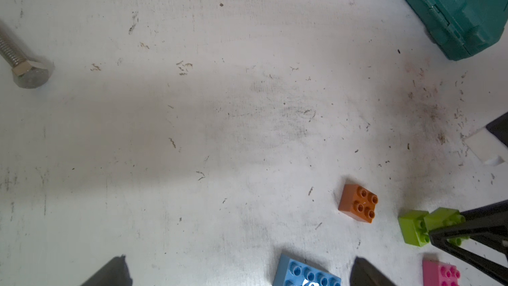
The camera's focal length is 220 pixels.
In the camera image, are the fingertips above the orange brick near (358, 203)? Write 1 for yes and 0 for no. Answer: 0.
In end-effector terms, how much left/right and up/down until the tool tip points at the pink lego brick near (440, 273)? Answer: For a straight-on approach to the pink lego brick near (440, 273), shift the end effector 251mm right and 173mm down.
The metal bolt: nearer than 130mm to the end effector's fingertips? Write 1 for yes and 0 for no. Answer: 0
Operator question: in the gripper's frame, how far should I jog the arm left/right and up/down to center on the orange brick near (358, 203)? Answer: To center the orange brick near (358, 203) on the tool axis, the gripper moves 133mm right and 82mm down.
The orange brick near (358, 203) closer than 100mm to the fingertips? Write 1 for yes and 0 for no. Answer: 0
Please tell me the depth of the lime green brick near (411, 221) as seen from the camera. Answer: The z-distance from the camera to the lime green brick near (411, 221) is 275mm.
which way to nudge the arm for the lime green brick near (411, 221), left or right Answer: The lime green brick near (411, 221) is positioned to the gripper's right.
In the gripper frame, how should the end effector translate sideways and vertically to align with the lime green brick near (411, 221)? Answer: The alignment correction needed for the lime green brick near (411, 221) in the gripper's frame is 213mm right and 118mm down.
